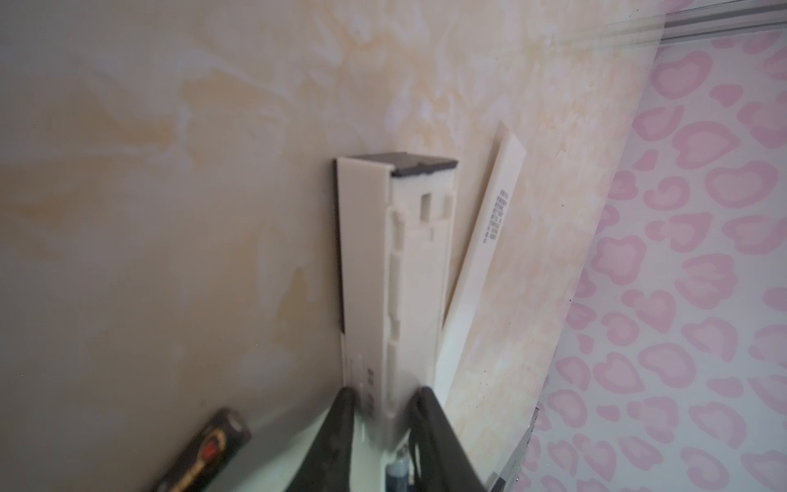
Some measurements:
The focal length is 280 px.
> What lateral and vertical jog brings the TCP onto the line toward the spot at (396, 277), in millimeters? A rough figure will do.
4 to the right / 50 up
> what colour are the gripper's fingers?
the gripper's fingers are black.
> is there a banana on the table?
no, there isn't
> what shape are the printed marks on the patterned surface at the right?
they're heart shaped.
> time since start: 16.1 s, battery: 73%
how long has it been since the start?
it's been 16.1 seconds since the start.
